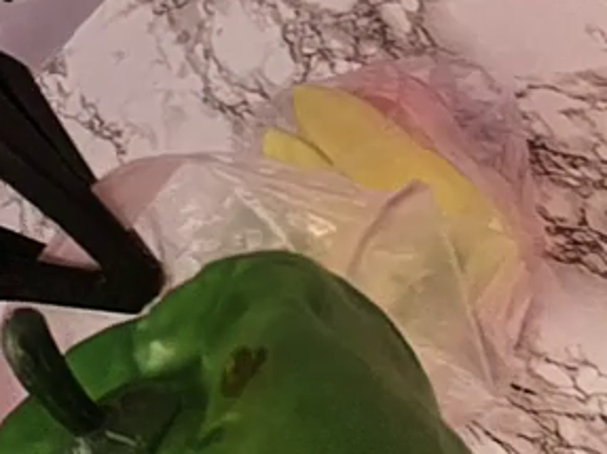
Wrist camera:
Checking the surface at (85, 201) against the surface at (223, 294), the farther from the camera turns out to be the surface at (85, 201).
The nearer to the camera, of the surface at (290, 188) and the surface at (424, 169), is the surface at (290, 188).
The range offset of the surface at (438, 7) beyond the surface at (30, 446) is 15.0 in.
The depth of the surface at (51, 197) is 7.2 in.
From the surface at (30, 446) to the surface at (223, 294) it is 1.2 in.
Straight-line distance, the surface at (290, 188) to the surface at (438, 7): 12.3 in.
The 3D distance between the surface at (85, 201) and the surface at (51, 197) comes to 0.4 in.
